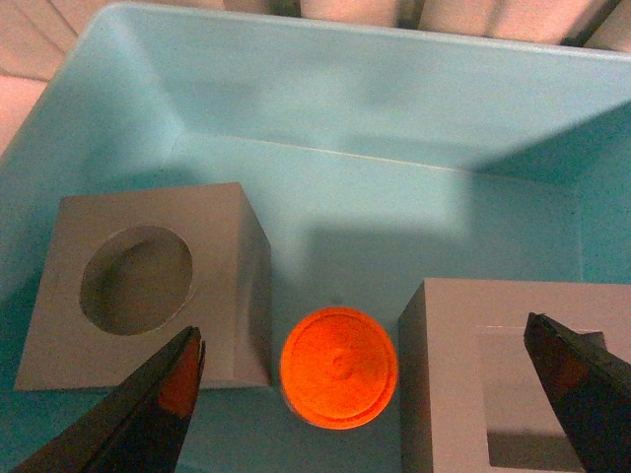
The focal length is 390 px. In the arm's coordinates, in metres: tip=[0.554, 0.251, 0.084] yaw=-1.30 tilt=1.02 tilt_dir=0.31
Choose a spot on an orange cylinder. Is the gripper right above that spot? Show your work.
Orange cylinder: pixel (340, 367)
Where the gripper would land: (344, 373)
Gap right in the picture ≈ -0.001 m
Gap up in the picture ≈ 0.002 m
Picture right, in the arm's axes = (cos(yaw), sin(yaw)) = (cos(-1.30), sin(-1.30)) = (0.267, -0.964)
Picture up, in the arm's axes = (-sin(yaw), cos(yaw)) = (0.964, 0.267)
Move = gap right × picture right + gap up × picture up = -0.001 × (0.267, -0.964) + 0.002 × (0.964, 0.267) = (0.002, 0.001) m
New position = tip + move = (0.554, 0.251) + (0.002, 0.001) = (0.556, 0.252) m
Length of the move = √(0.002² + 0.001²) = 0.002 m
Lined up (within 0.02 m)? 0.002 < 0.02, so yes
